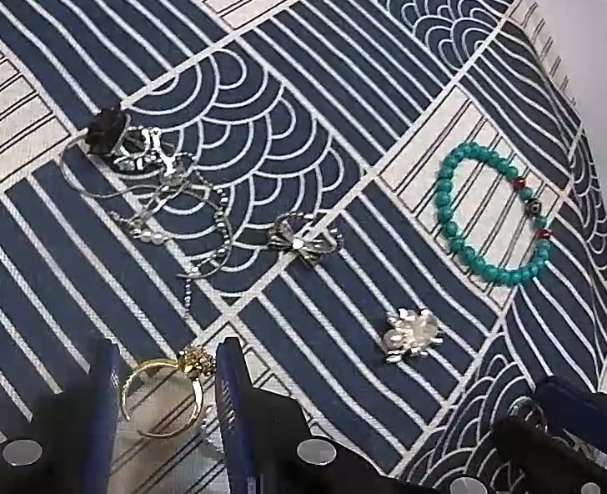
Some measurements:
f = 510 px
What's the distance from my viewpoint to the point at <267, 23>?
Approx. 193 mm
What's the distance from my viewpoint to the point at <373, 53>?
Approx. 208 mm
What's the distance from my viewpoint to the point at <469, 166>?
Approx. 207 mm
